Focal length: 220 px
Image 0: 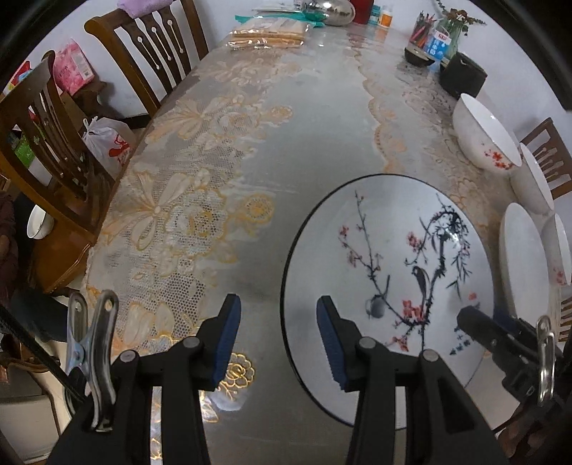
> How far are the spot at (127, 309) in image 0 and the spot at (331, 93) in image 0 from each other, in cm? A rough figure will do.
That's roughly 31cm.
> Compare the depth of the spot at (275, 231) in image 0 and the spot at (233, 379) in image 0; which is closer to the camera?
Pretty sure it's the spot at (233, 379) in image 0.
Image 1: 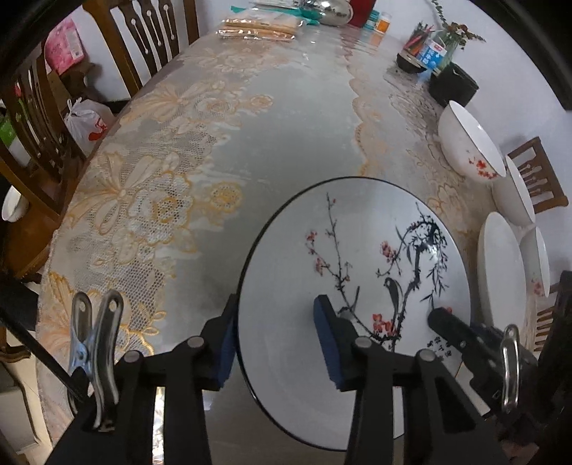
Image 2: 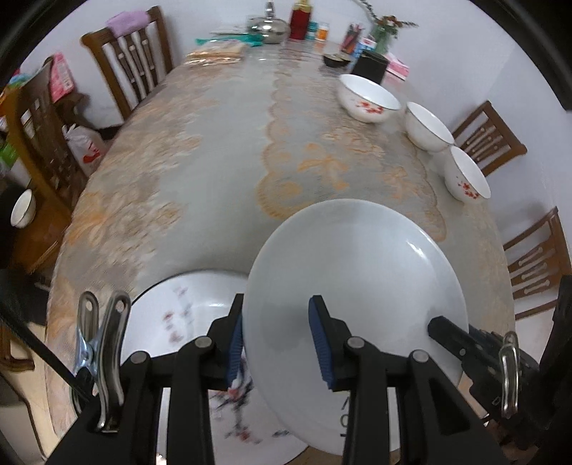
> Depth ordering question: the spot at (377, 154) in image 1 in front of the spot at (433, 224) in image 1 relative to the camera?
No
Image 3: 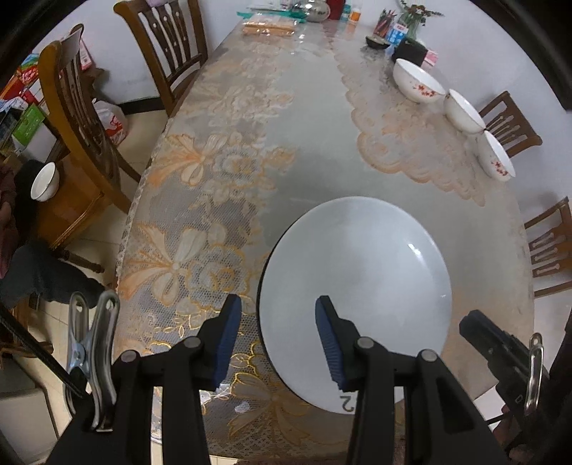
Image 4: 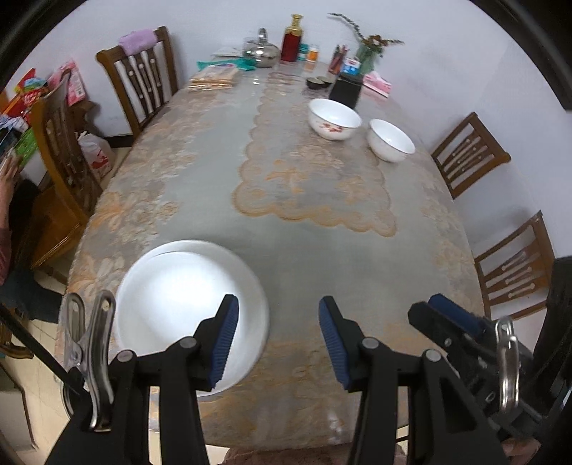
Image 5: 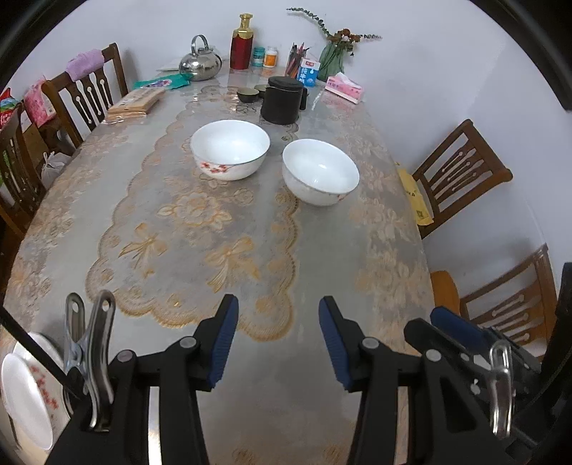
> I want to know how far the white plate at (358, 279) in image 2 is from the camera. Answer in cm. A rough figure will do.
15cm.
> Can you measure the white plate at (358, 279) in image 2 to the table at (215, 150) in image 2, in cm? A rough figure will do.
Straight line: 24cm.
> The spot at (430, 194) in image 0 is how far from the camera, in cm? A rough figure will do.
The depth is 14cm.
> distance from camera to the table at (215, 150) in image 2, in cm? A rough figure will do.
Maybe 26cm.
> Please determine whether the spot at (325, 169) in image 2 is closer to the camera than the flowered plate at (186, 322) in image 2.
No
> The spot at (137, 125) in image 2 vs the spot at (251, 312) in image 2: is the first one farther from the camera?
Yes
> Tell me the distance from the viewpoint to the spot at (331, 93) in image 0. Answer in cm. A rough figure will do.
About 22cm.
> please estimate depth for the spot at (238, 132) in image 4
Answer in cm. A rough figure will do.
42cm from the camera.
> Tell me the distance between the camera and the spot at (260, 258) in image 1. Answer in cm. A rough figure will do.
Depth: 11cm.
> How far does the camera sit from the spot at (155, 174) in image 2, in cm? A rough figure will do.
The depth is 24cm.
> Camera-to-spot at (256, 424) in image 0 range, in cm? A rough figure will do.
Roughly 11cm.
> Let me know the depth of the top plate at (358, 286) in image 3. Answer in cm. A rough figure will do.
Depth: 18cm.
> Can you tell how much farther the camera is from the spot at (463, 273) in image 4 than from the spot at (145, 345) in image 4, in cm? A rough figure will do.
It's 16cm farther away.
